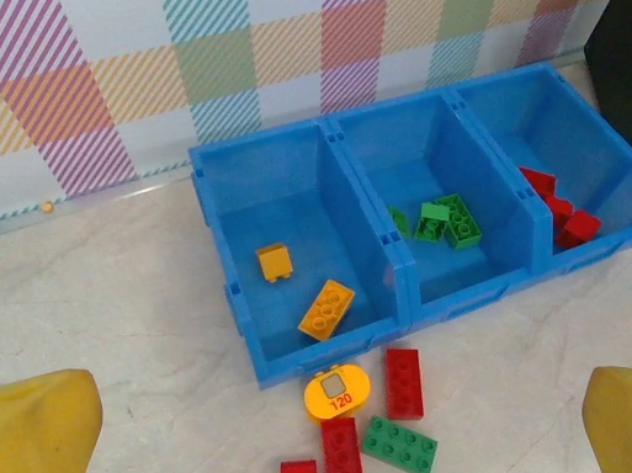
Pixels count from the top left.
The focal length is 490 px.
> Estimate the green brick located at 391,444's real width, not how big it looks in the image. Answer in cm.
approximately 3.4 centimeters
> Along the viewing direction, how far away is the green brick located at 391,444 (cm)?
approximately 43.2 centimeters
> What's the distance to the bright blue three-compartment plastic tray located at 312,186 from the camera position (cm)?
approximately 61.0 centimeters
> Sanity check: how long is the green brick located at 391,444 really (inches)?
approximately 2.5 inches
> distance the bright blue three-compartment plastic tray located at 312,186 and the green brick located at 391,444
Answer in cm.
approximately 30.9 centimeters
